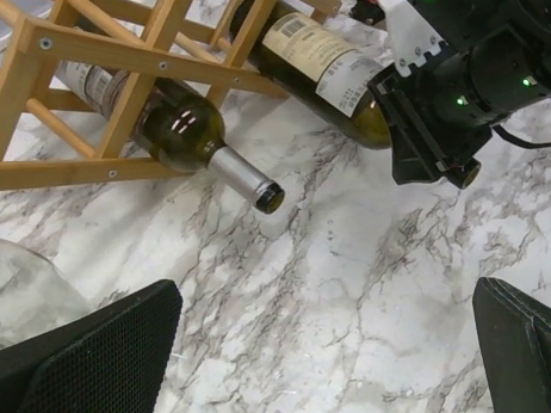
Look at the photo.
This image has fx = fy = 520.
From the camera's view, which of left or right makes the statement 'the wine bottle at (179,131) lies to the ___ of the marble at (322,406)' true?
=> Left
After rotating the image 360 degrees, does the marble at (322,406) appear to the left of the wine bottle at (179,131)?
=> No
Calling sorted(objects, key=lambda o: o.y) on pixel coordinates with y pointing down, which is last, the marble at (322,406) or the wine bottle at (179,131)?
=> The marble
